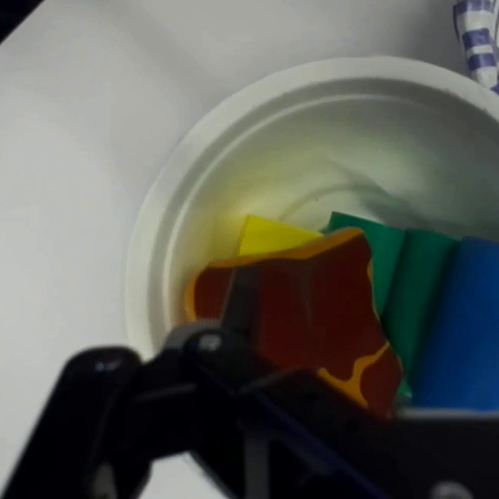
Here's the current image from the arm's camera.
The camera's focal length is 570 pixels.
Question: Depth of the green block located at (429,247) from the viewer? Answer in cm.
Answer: 22.4 cm

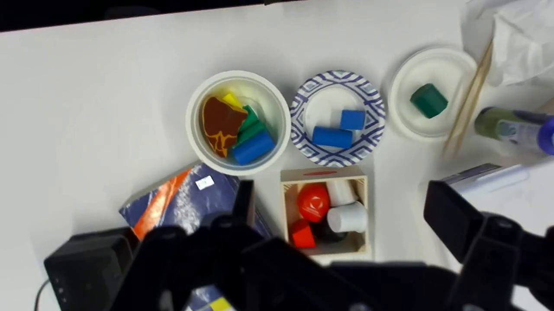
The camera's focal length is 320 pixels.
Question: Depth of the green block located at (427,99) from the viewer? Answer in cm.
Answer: 48.9 cm

